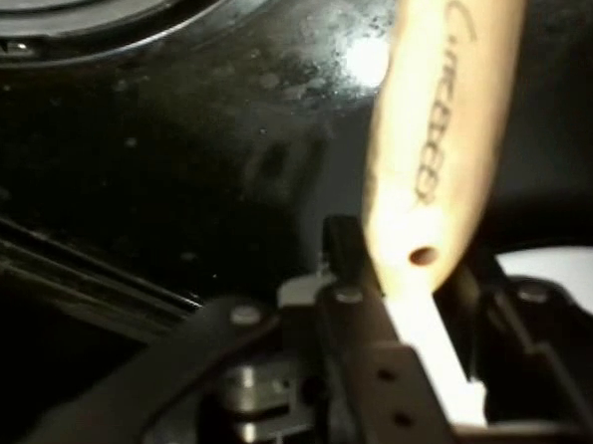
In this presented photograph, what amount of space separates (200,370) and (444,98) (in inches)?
2.72

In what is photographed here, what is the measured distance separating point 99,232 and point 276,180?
0.091m

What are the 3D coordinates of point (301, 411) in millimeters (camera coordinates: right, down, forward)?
(1, 32, 124)

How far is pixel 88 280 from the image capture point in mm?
373

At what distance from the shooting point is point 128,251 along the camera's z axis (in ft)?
1.218

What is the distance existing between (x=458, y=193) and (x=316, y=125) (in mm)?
171

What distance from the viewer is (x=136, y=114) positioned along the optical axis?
0.942ft

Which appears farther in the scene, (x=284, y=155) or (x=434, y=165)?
(x=284, y=155)

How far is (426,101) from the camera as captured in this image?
5.46 inches

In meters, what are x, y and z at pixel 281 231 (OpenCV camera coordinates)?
(-0.008, 0.005, 0.380)

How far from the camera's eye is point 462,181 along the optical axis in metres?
0.143

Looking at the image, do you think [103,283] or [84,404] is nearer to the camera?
[84,404]

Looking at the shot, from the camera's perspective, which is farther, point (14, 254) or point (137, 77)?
point (14, 254)

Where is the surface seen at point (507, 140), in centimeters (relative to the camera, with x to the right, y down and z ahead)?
(9.7, -3.8, 34.1)

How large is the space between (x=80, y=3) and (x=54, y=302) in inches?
7.16

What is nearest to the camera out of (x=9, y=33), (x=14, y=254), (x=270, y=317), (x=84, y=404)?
(x=84, y=404)

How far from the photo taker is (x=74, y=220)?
34.2 cm

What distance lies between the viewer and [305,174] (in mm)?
339

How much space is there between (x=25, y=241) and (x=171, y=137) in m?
0.097

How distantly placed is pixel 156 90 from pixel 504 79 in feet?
0.547

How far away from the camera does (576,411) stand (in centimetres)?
9.4

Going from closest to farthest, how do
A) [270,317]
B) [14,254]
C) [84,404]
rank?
[84,404] → [270,317] → [14,254]

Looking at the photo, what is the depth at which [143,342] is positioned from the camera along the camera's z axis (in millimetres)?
408
